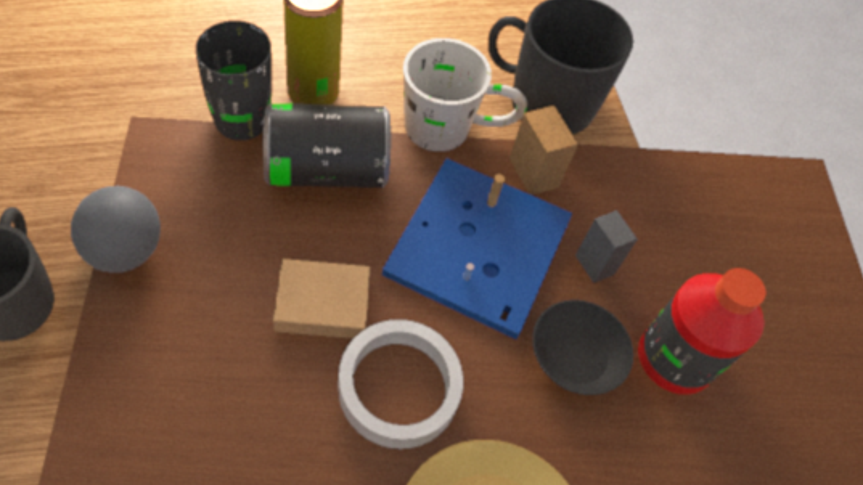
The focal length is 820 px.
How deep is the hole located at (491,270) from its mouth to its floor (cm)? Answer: 0.7
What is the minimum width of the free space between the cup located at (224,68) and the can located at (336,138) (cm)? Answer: 0.7
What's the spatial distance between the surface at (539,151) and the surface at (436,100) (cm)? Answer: 10.2
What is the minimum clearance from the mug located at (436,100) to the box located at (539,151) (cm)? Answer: 1.6
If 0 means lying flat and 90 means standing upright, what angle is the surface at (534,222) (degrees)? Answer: 0
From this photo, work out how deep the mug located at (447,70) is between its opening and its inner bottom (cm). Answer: 7.2
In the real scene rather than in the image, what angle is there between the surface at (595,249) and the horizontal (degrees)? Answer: 90
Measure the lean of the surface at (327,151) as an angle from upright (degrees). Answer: 45
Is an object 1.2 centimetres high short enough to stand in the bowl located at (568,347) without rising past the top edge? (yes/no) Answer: Yes
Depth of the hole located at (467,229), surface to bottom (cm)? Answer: 0.6
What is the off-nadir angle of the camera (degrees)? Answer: 31
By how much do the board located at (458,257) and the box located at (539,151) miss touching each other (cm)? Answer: 0.6
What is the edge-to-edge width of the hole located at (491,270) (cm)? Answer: 1.5
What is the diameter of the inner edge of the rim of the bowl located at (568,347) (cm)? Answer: 7.8
